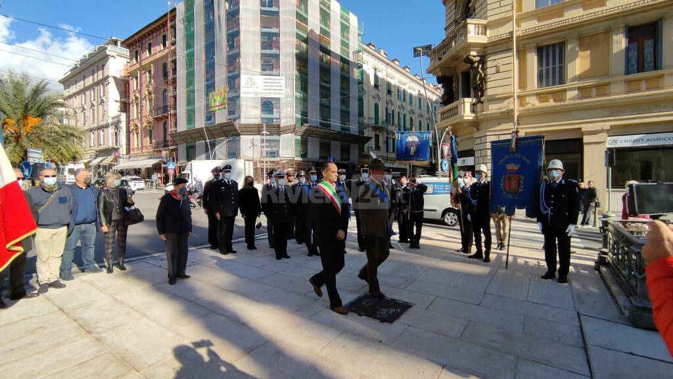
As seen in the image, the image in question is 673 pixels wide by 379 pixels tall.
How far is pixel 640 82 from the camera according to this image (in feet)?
42.9

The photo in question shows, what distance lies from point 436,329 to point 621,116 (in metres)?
15.2

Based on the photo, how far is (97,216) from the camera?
19.8ft

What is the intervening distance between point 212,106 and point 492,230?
27.8 metres

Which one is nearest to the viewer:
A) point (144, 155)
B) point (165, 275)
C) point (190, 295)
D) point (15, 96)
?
point (190, 295)

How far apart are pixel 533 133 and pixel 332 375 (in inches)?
625

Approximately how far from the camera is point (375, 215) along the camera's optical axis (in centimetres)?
464

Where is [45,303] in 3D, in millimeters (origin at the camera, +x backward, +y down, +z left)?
(-4559, 1605, 4126)

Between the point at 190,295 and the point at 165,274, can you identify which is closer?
the point at 190,295

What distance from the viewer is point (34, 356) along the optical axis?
3.19 m

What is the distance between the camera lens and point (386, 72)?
42188 millimetres

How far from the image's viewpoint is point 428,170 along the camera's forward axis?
4816 centimetres

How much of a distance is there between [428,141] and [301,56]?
50.5 ft

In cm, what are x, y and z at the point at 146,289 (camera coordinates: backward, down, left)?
(-512, 158, 302)

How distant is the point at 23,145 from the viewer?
1727 cm

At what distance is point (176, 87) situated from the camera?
35125 mm

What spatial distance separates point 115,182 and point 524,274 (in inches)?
310

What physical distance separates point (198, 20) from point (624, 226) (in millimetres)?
36339

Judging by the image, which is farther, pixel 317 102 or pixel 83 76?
pixel 83 76

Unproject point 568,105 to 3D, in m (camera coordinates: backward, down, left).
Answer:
(-14.09, -3.67, -10.16)

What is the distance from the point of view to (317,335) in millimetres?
3580

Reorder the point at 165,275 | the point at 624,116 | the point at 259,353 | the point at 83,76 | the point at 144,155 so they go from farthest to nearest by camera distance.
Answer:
the point at 83,76, the point at 144,155, the point at 624,116, the point at 165,275, the point at 259,353

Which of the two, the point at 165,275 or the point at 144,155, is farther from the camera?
the point at 144,155
